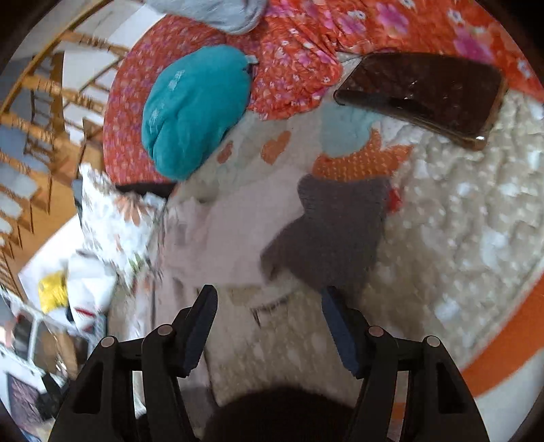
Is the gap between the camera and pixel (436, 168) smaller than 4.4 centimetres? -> nope
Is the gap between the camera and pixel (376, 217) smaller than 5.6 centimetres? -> nope
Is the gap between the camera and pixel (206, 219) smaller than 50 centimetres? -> yep
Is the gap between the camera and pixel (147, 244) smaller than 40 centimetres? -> nope
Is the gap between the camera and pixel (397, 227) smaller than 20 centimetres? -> yep
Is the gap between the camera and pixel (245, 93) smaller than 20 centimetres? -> nope
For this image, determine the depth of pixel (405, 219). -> 10.6 centimetres
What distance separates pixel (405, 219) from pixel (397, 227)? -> 0.7 centimetres
